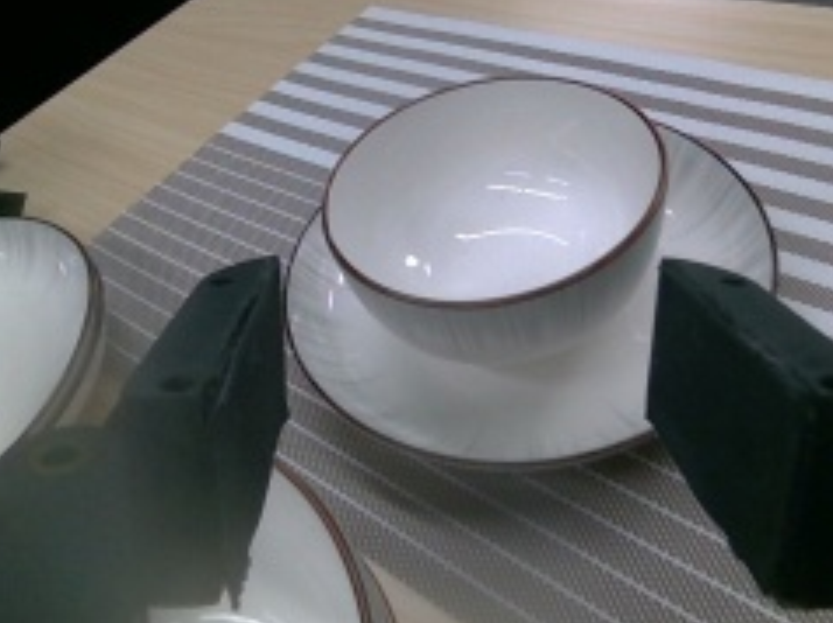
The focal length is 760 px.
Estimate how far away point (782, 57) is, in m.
0.383
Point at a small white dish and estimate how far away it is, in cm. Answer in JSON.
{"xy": [334, 607], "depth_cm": 16.0}
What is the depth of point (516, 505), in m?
0.250
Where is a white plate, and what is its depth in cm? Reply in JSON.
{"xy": [544, 414], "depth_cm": 26.1}
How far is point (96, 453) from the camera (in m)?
0.067
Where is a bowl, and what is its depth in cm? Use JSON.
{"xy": [491, 204], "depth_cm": 29.1}
